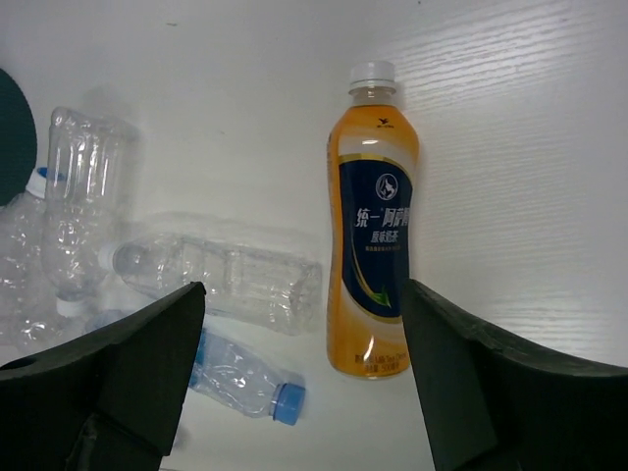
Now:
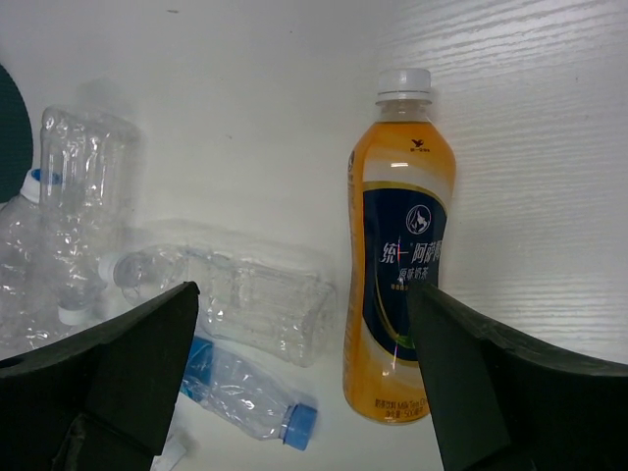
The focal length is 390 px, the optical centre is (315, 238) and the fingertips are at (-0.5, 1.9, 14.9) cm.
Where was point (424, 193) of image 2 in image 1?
[391, 163]
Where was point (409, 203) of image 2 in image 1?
[378, 172]
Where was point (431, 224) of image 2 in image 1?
[398, 191]
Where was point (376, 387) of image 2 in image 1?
[356, 344]
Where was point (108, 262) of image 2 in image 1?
[107, 251]
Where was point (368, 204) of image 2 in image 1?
[343, 175]
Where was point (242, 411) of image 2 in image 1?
[234, 389]
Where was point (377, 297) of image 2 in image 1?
[354, 259]
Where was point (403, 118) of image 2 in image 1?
[372, 102]
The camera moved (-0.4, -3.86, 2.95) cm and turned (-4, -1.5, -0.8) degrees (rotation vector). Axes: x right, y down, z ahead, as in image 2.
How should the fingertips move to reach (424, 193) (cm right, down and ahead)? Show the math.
Match in image 1: (391, 163)
Lens distortion: small
Without the rotation = (391, 163) rotated by (4, 1.5, 0.8) degrees = (404, 135)
Shift in y = 135 − 193 = -58 px
Pixels from centre = 135 − 238 = -103 px
Depth = (focal length × move down − pixels from centre × move ahead) / shift = (390 × (-3.86) − (-103) × 2.95) / (-58) = (-1505.4 − (-303.85)) / (-58) = -1201.55 / (-58) = 20.7 cm
Right of the camera = (x − centre x) × depth / focal length = (424 − 315) × 20.7 / 390 = 5.8 cm
Down from the camera = (y − centre y) × depth / focal length = (193 − 238) × 20.7 / 390 = -2.4 cm
From the fingertips = (right, down, depth) − fingertips = (5.8, -2.4, 20.7) − (-0.5, 1.9, 14.9) = (6.3, -4.3, 5.8) cm
Between the fingers? no
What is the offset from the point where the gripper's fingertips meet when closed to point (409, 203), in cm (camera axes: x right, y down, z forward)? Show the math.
Match in image 1: (378, 172)
Lens distortion: small
Without the rotation = (378, 172) rotated by (4, 1.5, 0.8) degrees = (391, 144)
Shift in y = 144 − 203 = -59 px
Pixels from centre = 144 − 238 = -94 px
Depth = (focal length × move down − pixels from centre × move ahead) / shift = (390 × (-3.86) − (-94) × 2.95) / (-59) = (-1505.4 − (-277.3)) / (-59) = -1228.1 / (-59) = 20.8 cm
Right of the camera = (x − centre x) × depth / focal length = (409 − 315) × 20.8 / 390 = 5.0 cm
Down from the camera = (y − centre y) × depth / focal length = (203 − 238) × 20.8 / 390 = -1.9 cm
From the fingertips = (right, down, depth) − fingertips = (5.0, -1.9, 20.8) − (-0.5, 1.9, 14.9) = (5.5, -3.8, 5.9) cm
Between the fingers? no
